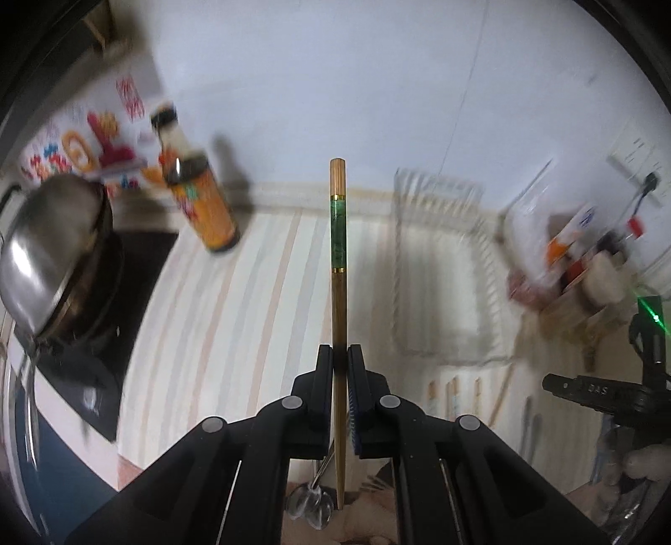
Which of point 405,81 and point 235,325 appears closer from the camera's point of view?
point 405,81

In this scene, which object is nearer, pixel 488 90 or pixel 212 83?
pixel 488 90

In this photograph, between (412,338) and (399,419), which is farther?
(412,338)

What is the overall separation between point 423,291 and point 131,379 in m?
0.469

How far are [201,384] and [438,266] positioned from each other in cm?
38.3

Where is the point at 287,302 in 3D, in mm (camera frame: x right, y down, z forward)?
(-69, 25, 349)

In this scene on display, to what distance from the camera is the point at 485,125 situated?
0.779 feet

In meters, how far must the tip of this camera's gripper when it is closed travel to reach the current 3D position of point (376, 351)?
0.200

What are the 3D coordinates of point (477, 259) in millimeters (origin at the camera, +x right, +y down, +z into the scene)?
(230, -40, 380)

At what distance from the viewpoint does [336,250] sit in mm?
101

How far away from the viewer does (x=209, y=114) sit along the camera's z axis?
0.882 feet

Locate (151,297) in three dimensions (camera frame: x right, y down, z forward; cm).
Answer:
(-31.1, 2.2, 34.7)

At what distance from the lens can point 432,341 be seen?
12.73 inches

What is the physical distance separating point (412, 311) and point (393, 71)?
1.002ft

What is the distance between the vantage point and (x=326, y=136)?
0.992ft

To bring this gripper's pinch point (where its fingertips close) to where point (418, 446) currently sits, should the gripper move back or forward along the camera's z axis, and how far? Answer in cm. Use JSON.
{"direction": "back", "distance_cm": 7.6}

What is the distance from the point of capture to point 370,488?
0.235 meters

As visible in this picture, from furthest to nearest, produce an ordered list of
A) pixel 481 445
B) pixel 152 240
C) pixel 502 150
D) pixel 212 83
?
pixel 152 240 > pixel 502 150 > pixel 212 83 > pixel 481 445

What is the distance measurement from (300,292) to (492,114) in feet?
1.151

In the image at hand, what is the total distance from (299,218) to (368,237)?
0.119 meters

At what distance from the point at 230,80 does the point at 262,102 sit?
5.6cm

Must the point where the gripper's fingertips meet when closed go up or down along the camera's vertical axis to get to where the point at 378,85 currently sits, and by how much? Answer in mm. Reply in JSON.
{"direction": "up", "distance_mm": 258}

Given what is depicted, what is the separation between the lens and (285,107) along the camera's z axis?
0.263 m

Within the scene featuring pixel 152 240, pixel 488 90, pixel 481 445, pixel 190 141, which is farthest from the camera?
pixel 152 240

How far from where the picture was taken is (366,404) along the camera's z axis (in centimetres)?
7.6

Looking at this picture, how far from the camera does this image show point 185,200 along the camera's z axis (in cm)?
27.1

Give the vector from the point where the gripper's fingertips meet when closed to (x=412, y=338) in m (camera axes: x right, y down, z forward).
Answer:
(0.098, 0.038, 0.195)
